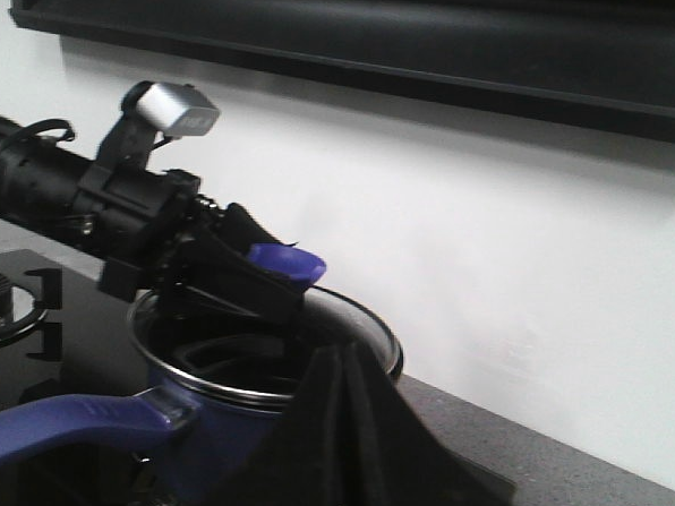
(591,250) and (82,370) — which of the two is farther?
(82,370)

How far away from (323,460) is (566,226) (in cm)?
49.3

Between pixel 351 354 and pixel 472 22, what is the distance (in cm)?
46.3

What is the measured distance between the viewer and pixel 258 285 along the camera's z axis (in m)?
0.331

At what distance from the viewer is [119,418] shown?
0.279 m

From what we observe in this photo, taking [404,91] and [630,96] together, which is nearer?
[630,96]

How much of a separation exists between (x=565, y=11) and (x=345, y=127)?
24.4cm

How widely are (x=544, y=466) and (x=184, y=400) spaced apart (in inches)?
14.50

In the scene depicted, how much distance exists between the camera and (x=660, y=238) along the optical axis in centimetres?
47.3

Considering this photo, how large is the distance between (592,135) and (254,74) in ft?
1.257

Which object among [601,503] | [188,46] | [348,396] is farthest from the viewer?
[188,46]

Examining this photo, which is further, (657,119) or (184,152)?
(184,152)

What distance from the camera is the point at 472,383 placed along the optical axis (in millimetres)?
595

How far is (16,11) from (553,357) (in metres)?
0.820

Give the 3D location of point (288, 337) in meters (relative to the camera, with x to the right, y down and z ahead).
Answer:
(-0.031, 0.054, 0.357)

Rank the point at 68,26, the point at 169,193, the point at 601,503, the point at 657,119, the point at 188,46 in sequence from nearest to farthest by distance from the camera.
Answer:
the point at 169,193 → the point at 657,119 → the point at 601,503 → the point at 188,46 → the point at 68,26

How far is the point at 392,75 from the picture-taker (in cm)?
50.1

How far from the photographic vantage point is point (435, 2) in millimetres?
508

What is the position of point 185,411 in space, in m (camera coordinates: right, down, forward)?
(-0.083, 0.086, 0.310)

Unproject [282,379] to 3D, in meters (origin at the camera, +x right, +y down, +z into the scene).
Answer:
(-0.031, 0.072, 0.319)

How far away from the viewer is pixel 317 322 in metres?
0.380

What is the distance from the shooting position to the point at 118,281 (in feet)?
1.041

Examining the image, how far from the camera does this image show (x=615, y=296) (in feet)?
1.642
